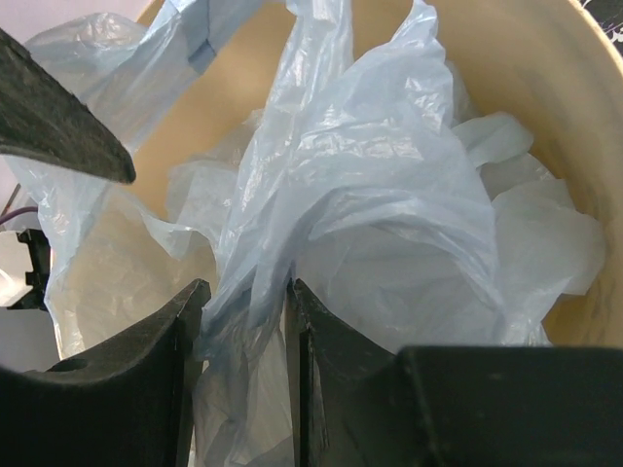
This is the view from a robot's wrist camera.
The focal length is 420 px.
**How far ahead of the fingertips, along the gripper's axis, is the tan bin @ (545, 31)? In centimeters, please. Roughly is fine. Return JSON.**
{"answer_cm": 4}

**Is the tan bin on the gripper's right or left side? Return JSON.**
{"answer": "right"}

